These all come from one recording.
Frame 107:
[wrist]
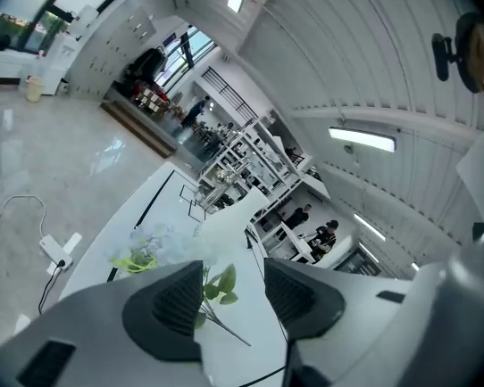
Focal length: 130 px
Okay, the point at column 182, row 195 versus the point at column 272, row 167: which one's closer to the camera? point at column 182, row 195
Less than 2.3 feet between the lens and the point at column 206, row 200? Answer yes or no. Yes.
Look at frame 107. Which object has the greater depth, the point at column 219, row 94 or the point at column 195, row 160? point at column 219, row 94
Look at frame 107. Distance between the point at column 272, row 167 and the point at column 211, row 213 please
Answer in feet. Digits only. 9.2
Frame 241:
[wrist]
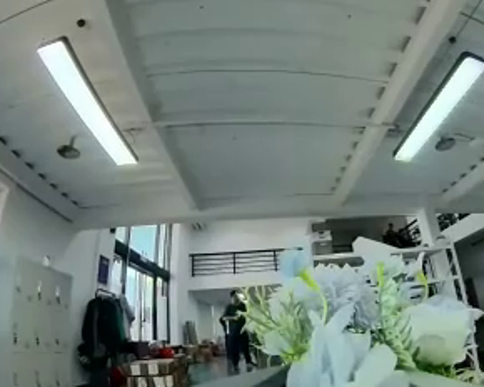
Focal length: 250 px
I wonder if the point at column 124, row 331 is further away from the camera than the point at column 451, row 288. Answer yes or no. Yes.
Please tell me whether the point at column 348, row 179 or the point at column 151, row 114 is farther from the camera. point at column 348, row 179
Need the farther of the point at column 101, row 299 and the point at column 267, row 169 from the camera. point at column 101, row 299
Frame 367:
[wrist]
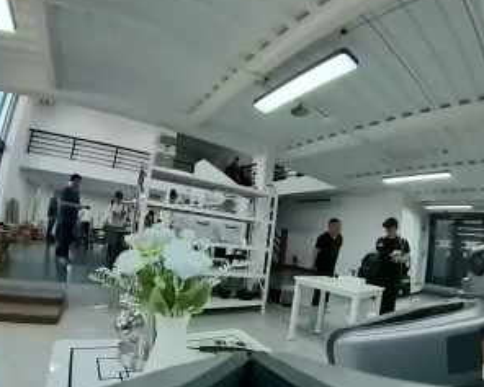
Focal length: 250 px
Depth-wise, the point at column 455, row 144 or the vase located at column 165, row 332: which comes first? vase located at column 165, row 332
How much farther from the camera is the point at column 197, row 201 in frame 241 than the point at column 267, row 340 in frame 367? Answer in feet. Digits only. 2.8
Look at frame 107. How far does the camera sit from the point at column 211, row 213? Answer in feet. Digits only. 1.6
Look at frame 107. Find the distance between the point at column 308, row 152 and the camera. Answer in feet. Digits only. 12.0
